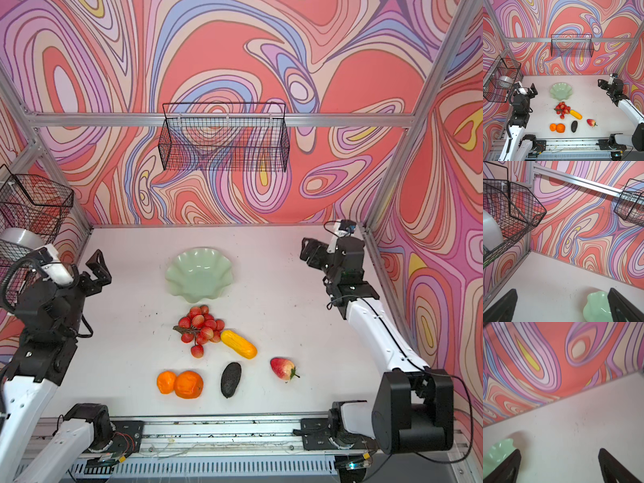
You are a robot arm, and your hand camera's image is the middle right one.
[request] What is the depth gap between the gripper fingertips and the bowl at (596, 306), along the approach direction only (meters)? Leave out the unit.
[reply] 0.187
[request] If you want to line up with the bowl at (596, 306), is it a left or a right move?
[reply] right
